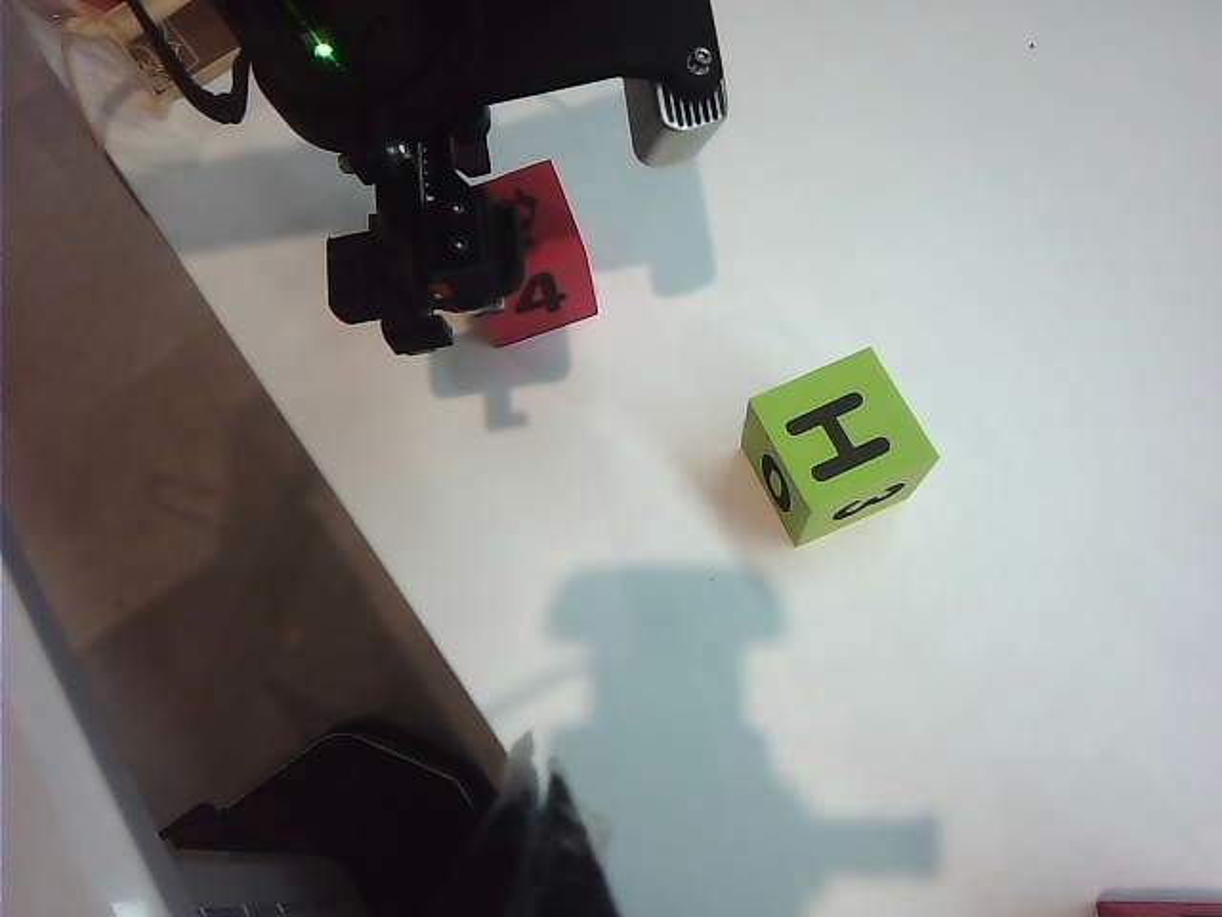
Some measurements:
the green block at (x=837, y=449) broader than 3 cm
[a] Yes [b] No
[a] Yes
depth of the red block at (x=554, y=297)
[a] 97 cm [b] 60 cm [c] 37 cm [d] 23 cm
[c] 37 cm
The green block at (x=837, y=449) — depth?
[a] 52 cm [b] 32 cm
[b] 32 cm
